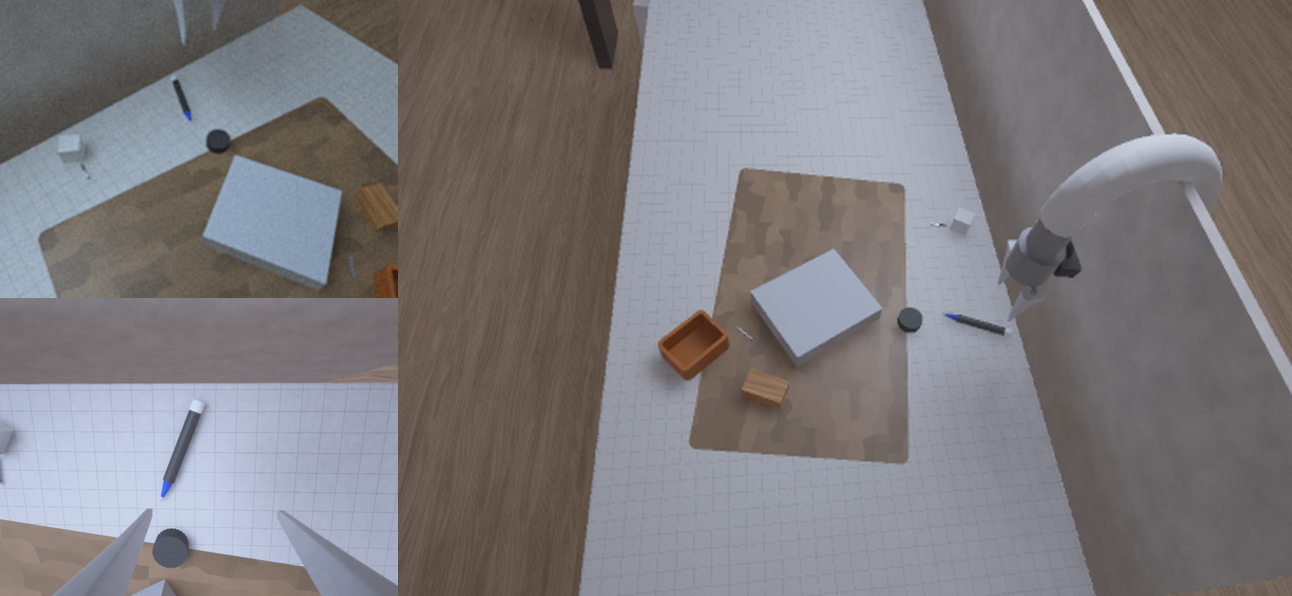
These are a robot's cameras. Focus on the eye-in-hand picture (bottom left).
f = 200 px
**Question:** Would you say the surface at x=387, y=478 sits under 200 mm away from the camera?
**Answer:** nope

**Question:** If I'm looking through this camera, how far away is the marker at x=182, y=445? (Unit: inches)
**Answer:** Maybe 10.3 in.

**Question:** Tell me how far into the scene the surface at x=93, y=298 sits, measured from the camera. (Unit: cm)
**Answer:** It's 22.7 cm away.

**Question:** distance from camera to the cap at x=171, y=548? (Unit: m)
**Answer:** Looks like 0.282 m.

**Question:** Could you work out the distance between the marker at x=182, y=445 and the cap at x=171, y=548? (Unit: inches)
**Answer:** Around 5.7 in.

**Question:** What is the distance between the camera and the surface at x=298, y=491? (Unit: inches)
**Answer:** 11.2 in.

